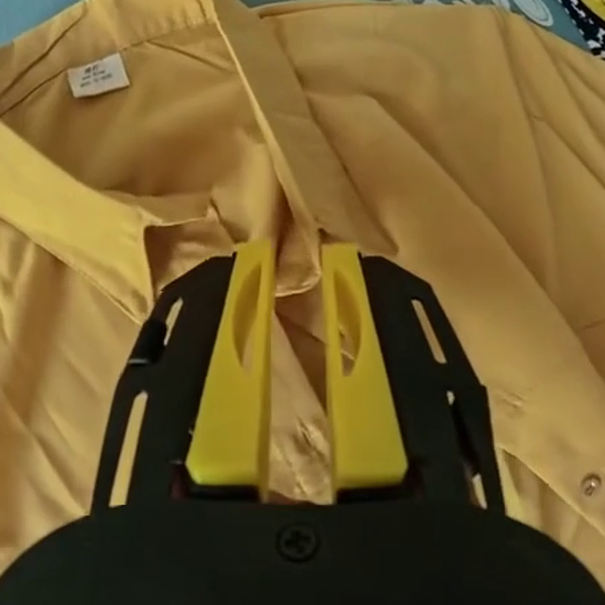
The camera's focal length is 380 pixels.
Taking depth into account, what's the distance between the spot at (43, 112) and the spot at (86, 485)? Use a full sentence.
Answer: Measured point to point, the spot at (43, 112) and the spot at (86, 485) are 23 cm apart.
Give the depth of the spot at (350, 383) relative to the camera. Use a full sentence.
Answer: Measured from the camera, the spot at (350, 383) is 8 cm away.
Guess how far the spot at (51, 183) is from the lens. Use a full sentence.
Answer: Measured from the camera, the spot at (51, 183) is 16 cm away.
Which is farther out, the spot at (254, 146) or the spot at (484, 148)? Use a full sentence.
Answer: Of the spot at (254, 146) and the spot at (484, 148), the one with the larger depth is the spot at (484, 148).
how far away is the spot at (86, 485) from the camera in this shot
Use a full sentence.
Answer: The camera sees the spot at (86, 485) at a depth of 18 cm.
Is the spot at (43, 112) or is the spot at (422, 76) the farther one from the camera? Use a full sentence.
Answer: Comparing the spot at (422, 76) and the spot at (43, 112), the more distant object is the spot at (422, 76).
